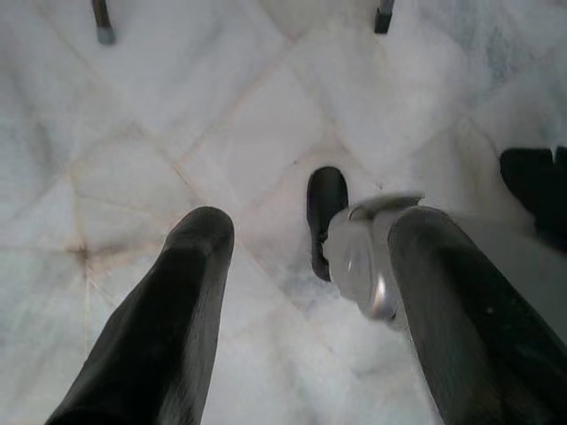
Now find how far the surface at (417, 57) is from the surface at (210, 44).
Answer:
357 mm
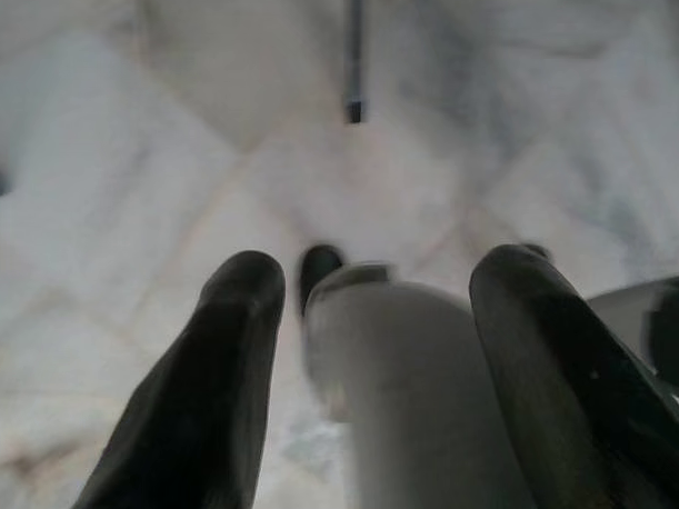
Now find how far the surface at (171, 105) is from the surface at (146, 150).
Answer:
66 mm
